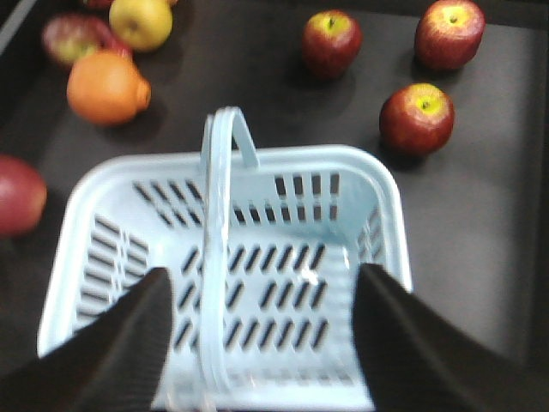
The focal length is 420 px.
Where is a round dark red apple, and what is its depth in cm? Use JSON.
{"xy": [416, 116], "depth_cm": 44.1}
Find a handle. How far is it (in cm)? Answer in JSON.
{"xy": [224, 126], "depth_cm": 26.1}
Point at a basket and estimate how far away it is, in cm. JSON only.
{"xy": [262, 235], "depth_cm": 45.9}
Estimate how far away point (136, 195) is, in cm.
38.9
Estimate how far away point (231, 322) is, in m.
0.437
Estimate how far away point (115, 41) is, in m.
0.594
